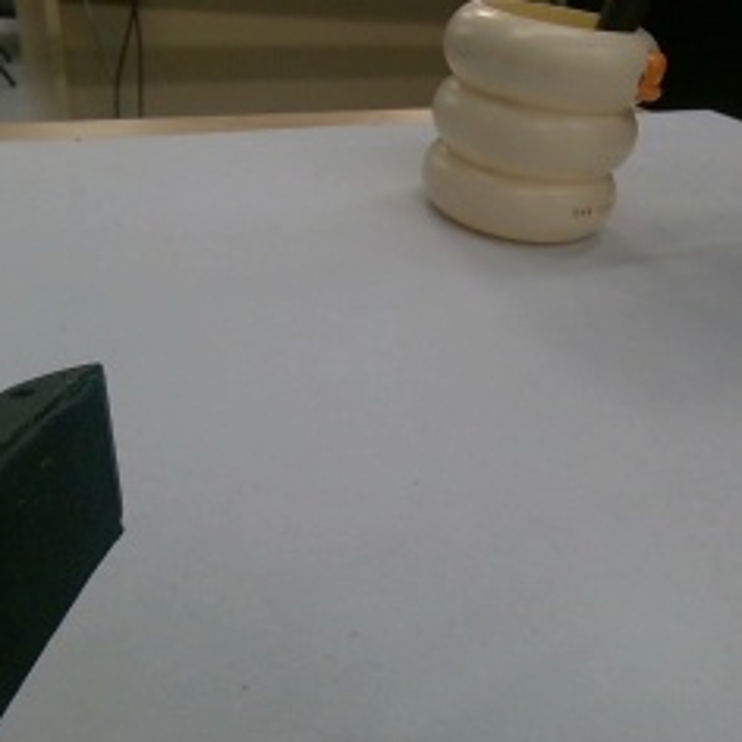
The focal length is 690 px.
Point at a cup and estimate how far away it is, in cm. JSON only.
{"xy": [554, 77], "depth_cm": 29.4}
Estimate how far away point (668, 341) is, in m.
0.283
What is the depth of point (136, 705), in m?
0.135
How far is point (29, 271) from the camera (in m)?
0.260
